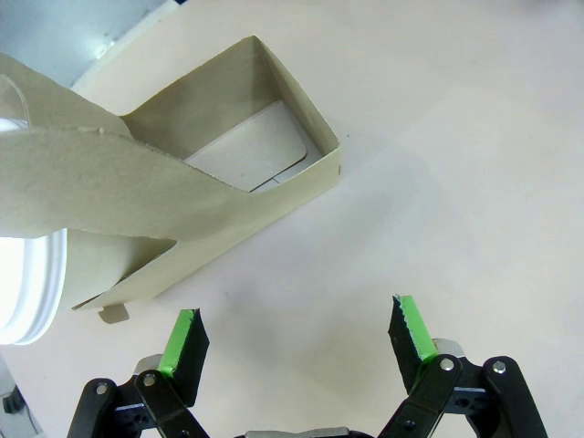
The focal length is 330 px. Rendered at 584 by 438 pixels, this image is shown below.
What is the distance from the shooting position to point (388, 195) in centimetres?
23.3

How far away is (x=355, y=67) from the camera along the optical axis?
0.244 m

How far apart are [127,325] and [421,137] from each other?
0.286 meters

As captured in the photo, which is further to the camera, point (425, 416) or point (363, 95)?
point (363, 95)

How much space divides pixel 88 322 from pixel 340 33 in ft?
1.132

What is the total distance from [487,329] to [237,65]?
26.3cm

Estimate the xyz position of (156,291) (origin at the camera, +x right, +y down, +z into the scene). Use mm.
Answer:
(-105, 52, 239)

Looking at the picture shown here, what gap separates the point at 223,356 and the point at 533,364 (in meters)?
0.257

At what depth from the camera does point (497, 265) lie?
0.712 feet

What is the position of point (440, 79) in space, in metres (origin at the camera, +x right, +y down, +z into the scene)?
(0.121, -0.117, 0.234)

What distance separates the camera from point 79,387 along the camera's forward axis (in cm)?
25.8

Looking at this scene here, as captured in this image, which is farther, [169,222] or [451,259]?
[451,259]

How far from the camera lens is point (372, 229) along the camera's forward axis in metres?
0.233

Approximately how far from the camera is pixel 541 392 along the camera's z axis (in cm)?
20.0

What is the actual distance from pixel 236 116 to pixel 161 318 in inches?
6.77

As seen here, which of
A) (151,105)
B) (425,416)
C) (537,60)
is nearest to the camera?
(425,416)

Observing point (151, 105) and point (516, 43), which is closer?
point (151, 105)

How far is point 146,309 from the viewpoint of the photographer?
252mm

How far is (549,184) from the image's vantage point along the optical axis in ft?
0.703

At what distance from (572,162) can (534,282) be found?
0.113 meters

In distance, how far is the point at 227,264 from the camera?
246 millimetres

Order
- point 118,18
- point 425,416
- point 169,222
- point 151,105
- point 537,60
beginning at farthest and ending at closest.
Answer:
point 118,18
point 537,60
point 151,105
point 169,222
point 425,416

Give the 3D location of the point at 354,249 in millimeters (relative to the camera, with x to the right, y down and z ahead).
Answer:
(45, 18, 234)
